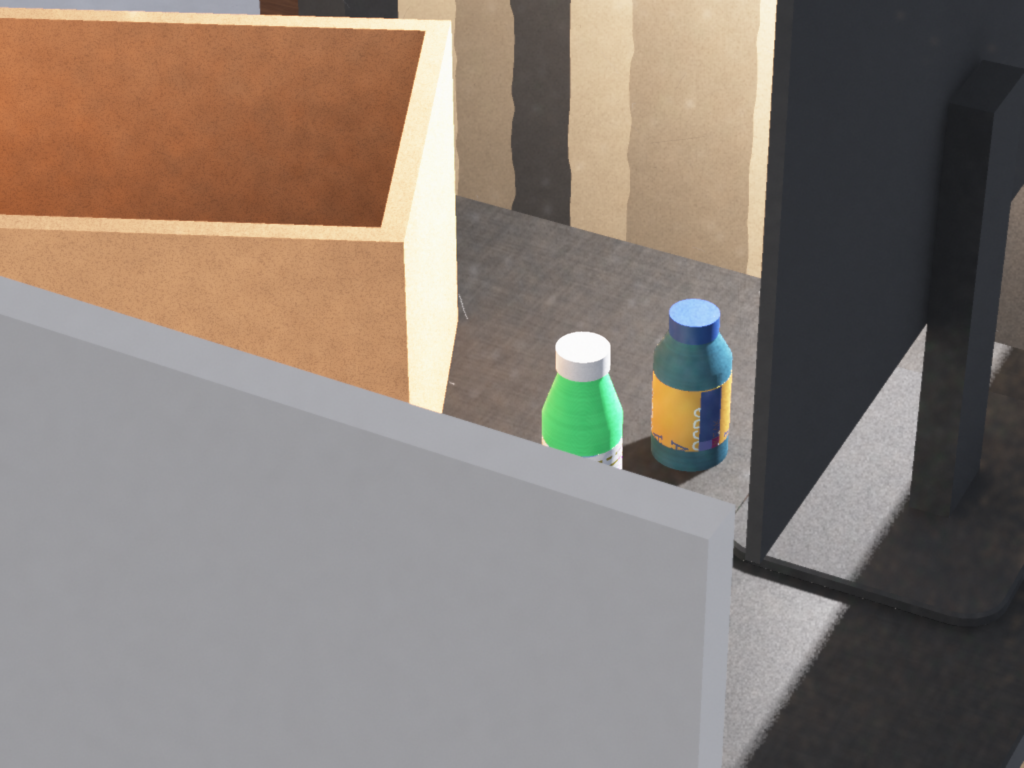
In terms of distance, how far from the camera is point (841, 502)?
1550 millimetres

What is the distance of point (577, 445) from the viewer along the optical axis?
1.457 meters

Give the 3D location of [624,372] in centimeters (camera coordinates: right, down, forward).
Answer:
(7.2, -0.7, 168.1)

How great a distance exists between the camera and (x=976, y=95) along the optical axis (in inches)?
55.08

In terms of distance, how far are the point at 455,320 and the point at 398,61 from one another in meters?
0.193

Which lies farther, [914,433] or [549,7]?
[549,7]

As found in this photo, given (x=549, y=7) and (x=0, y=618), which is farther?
(x=549, y=7)

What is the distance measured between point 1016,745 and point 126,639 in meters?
0.596

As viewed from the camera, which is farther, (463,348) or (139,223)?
(463,348)

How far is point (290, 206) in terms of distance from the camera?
167.5 centimetres

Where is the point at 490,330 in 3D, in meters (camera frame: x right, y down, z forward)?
(-0.014, -0.035, 1.722)

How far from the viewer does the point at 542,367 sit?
168.6cm

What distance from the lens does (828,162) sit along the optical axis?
4.037 feet

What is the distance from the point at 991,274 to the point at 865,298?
153 mm

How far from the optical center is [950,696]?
1.423 m

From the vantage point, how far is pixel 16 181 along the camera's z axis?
168.0 cm

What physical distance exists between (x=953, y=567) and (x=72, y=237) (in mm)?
531
